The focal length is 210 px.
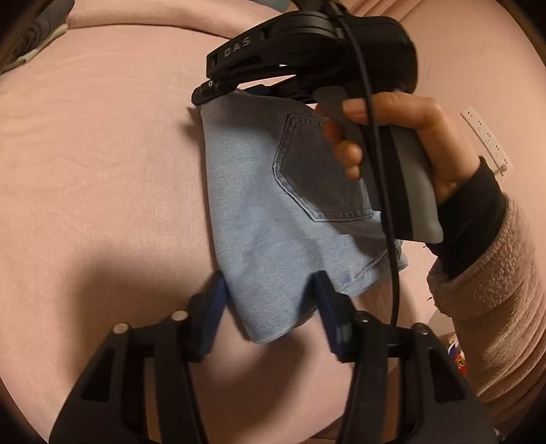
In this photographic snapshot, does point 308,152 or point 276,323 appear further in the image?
point 308,152

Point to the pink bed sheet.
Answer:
[102,171]

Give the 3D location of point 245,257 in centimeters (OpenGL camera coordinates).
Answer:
(-1.8, -2.3, -14.3)

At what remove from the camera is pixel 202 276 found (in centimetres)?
14.3

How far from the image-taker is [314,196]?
18.6 cm

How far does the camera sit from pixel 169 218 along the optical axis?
5.82 inches

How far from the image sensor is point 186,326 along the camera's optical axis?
78 millimetres

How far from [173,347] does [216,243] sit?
0.287ft

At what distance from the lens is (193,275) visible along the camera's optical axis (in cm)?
14.0

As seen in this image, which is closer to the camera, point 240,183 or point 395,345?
point 395,345

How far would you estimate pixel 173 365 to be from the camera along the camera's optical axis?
5.3 centimetres

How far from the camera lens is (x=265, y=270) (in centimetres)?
13.8

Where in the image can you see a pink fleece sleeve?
[495, 290]

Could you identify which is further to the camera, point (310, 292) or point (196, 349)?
point (310, 292)

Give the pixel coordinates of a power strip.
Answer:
[488, 140]

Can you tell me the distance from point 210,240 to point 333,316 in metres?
0.109

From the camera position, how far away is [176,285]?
130 mm

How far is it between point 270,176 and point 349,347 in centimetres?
13.9

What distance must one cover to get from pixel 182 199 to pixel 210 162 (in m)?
0.038

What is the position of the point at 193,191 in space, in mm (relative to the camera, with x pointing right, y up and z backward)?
(-66, 27, -169)
